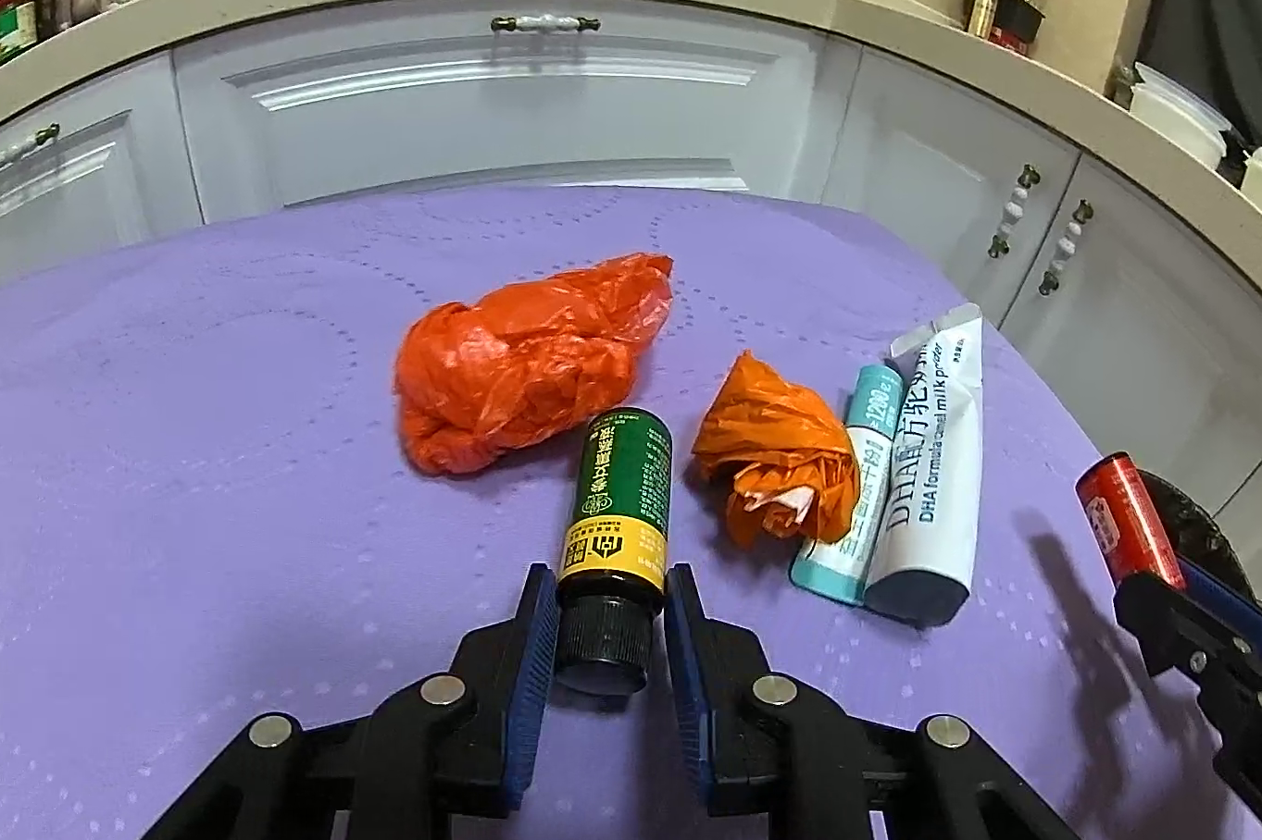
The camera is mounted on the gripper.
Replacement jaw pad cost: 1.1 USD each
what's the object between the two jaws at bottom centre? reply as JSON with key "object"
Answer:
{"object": "bottle"}
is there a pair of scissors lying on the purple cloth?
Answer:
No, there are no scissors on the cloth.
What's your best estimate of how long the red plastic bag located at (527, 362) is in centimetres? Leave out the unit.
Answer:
8.2
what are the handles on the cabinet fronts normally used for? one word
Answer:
Opening
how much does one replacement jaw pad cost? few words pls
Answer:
1.1 USD each
